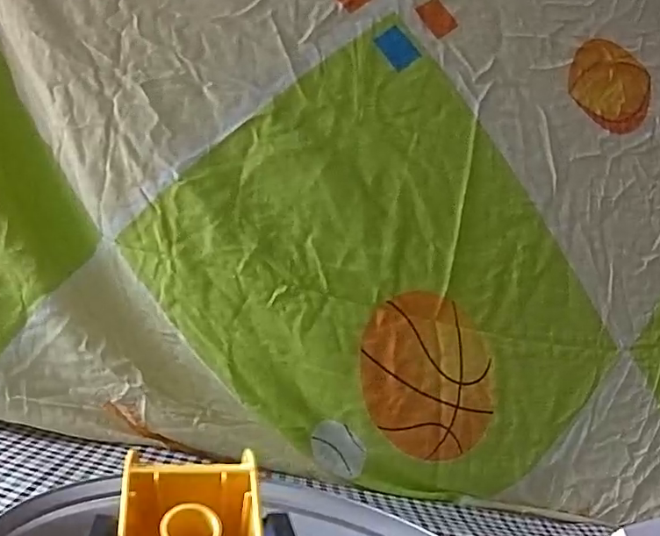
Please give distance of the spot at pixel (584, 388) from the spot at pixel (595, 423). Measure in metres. 0.047 metres.
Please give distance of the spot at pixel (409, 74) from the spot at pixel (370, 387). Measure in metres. 0.304 metres.
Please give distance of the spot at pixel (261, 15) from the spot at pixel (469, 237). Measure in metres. 0.284 metres.
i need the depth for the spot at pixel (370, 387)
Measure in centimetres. 49.4 centimetres.
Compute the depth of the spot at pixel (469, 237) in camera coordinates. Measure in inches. 20.1 inches.
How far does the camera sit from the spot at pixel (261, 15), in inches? 18.8 inches.
